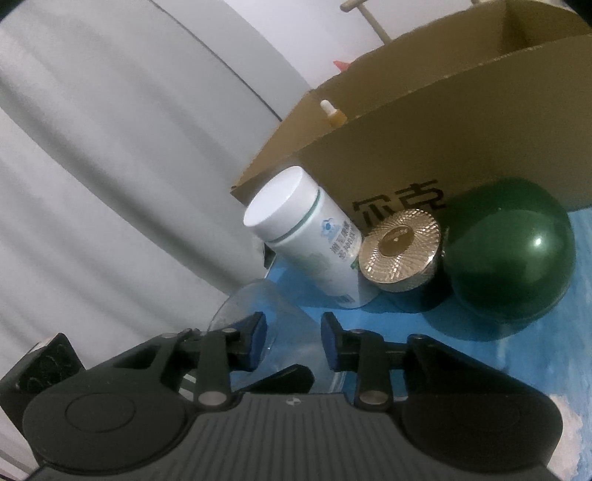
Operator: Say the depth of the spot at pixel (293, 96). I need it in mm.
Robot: 1081 mm
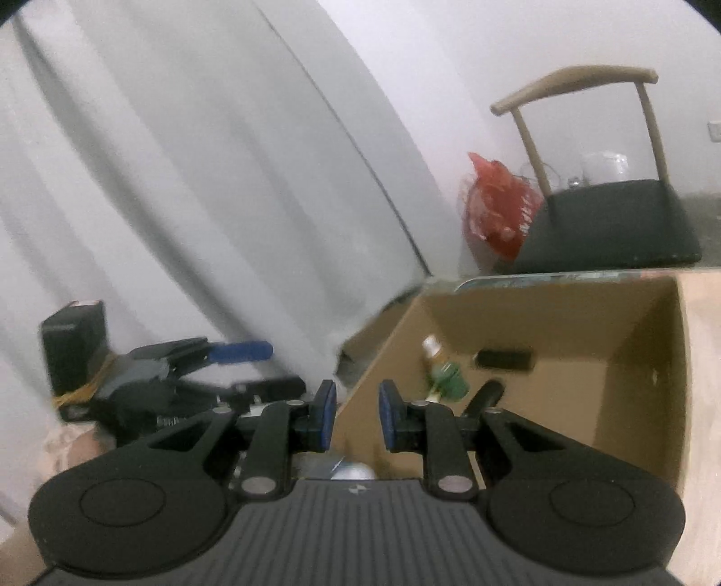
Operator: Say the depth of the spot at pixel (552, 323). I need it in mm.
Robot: 310 mm
